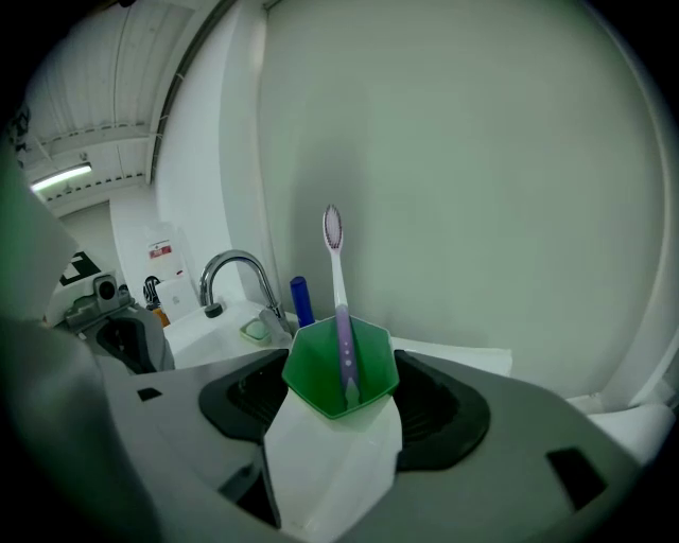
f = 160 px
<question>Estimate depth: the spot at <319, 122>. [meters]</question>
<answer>0.359 m or so.</answer>
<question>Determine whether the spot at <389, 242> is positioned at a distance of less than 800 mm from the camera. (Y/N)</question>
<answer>Y</answer>
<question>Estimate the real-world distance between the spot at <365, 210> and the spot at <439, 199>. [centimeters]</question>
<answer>Estimated: 17.7 cm.</answer>
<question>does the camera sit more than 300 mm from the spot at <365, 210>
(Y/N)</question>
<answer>Y</answer>
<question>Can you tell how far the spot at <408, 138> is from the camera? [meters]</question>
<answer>Somewhere near 0.281 m.</answer>
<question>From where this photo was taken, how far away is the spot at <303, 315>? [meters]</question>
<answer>0.292 m.</answer>
